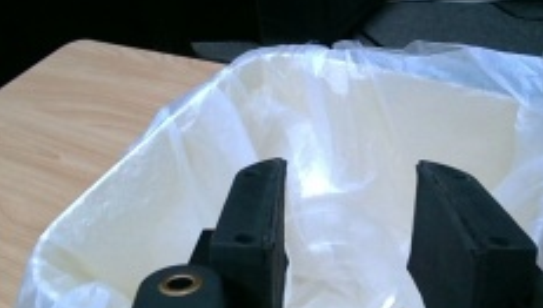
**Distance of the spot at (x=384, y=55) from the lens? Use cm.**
Around 22.8 centimeters.

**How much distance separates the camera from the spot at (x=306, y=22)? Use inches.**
It's roughly 62.9 inches from the lens.

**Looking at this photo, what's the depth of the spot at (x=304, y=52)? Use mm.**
Its depth is about 250 millimeters.

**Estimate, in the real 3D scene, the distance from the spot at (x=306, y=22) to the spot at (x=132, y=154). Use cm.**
My estimate is 144.7 centimeters.

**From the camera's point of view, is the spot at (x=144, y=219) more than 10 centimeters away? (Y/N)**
Y

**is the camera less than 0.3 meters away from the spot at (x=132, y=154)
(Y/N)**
Y

